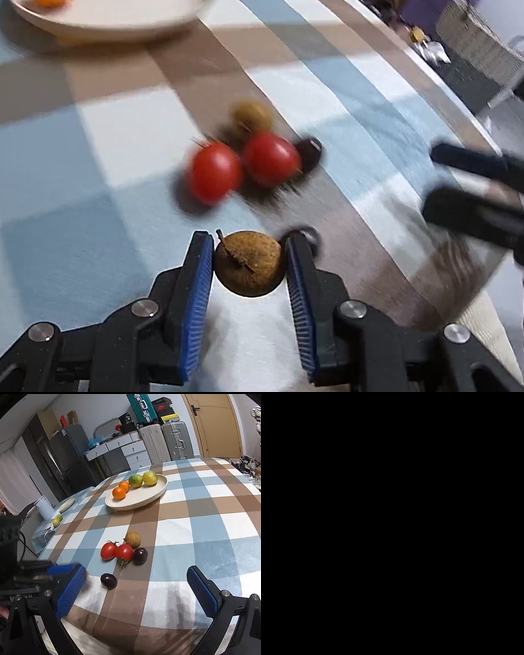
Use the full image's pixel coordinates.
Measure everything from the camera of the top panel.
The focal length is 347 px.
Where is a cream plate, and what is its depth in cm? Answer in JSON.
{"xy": [145, 16], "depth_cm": 26.9}
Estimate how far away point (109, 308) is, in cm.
13.1
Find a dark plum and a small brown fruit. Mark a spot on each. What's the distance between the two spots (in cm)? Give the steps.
Dark plum: pixel (310, 153), depth ≈ 20.2 cm
Small brown fruit: pixel (249, 263), depth ≈ 10.9 cm
Difference in the image plane ≈ 5.1 cm
Depth difference = 20.2 - 10.9 = 9.3 cm
Total distance = √(difference in the image plane² + depth difference²) = √(5.1² + 9.3²) = 10.6 cm
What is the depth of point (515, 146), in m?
1.42
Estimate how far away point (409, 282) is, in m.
0.19
